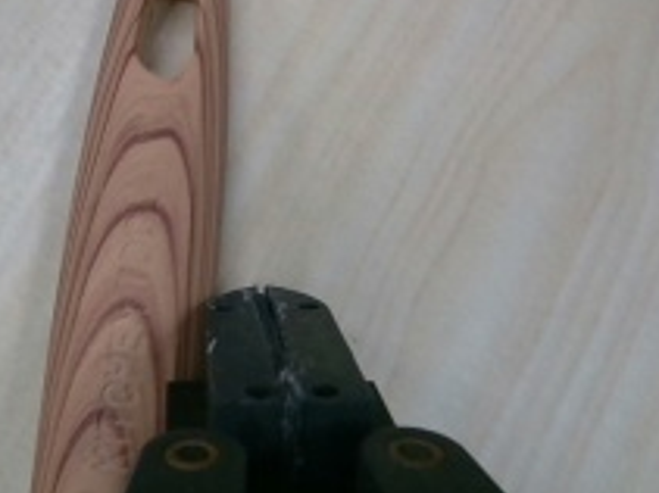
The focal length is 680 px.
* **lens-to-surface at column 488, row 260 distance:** 132 mm
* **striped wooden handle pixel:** column 129, row 282
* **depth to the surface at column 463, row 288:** 130 mm
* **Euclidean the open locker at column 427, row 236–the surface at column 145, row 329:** not in this picture
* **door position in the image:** can't see any door
